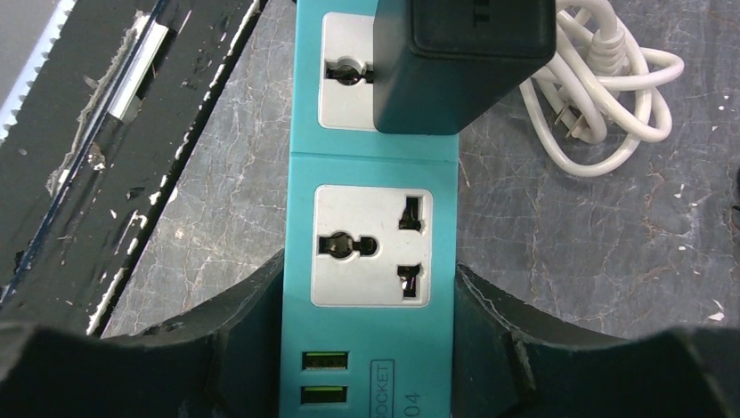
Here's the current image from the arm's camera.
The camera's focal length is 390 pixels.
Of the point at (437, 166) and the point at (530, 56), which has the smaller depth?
point at (530, 56)
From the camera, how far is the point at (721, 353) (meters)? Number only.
0.032
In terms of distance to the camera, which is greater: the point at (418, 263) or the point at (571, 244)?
point at (571, 244)
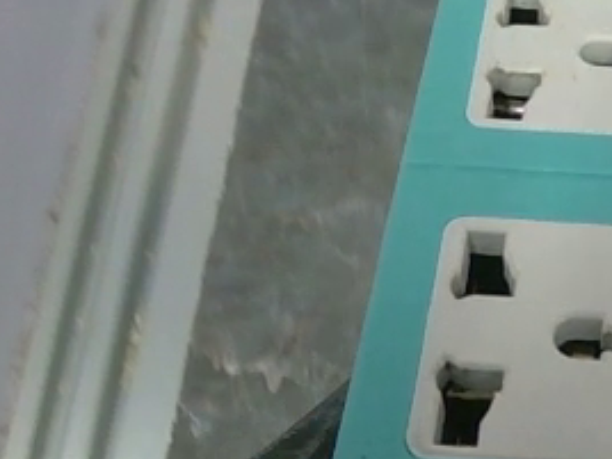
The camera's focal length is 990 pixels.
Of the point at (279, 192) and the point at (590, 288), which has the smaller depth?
point at (590, 288)
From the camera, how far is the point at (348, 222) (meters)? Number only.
0.301
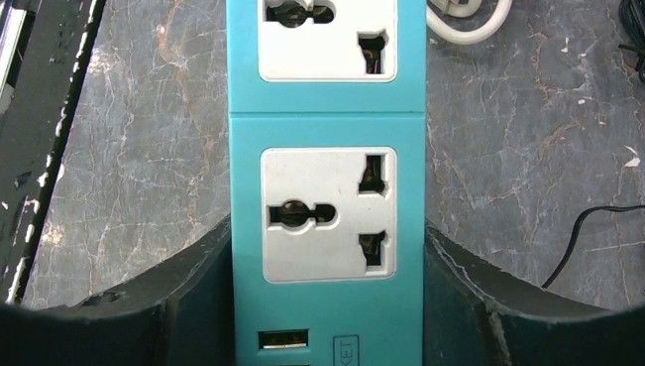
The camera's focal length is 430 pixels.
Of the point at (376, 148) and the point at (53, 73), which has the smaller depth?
point at (376, 148)
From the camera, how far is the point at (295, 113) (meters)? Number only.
0.103
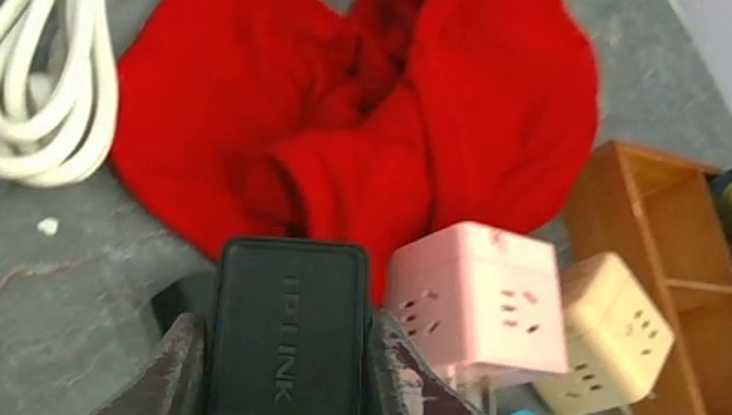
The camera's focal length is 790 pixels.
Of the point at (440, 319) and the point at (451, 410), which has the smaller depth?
point at (451, 410)
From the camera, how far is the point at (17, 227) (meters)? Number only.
0.274
